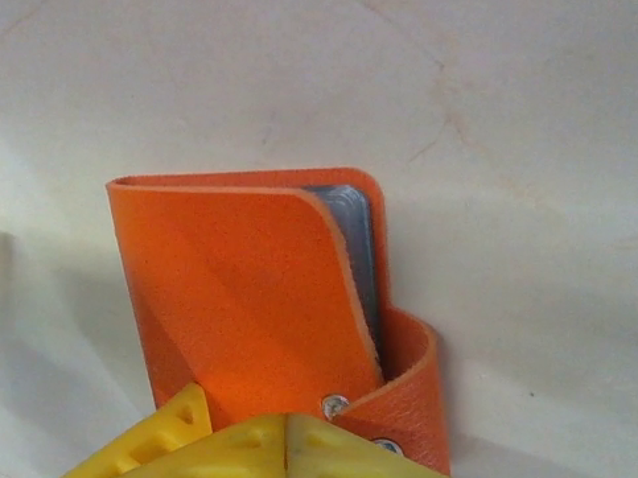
From the end effector fingertips to the card holder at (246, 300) it is 0.032 metres.
